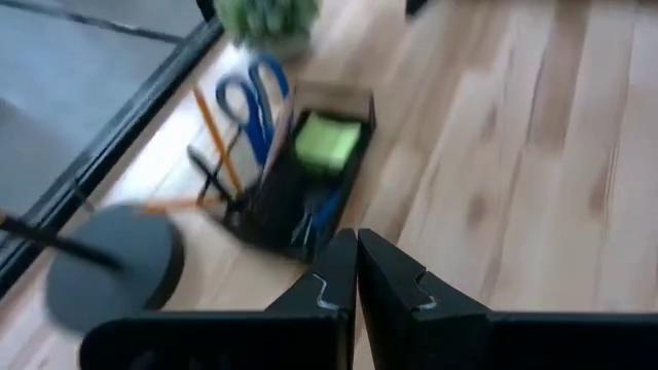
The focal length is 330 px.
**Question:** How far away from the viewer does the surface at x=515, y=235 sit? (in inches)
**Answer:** about 13.0 inches

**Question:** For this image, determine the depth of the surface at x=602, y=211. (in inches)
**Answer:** about 12.8 inches

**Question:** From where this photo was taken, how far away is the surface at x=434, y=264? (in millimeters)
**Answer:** about 330 millimeters

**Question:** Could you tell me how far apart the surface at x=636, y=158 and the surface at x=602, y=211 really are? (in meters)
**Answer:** about 0.078 meters

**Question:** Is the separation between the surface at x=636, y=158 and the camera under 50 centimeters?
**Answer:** yes

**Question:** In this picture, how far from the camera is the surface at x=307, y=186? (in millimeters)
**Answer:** about 387 millimeters

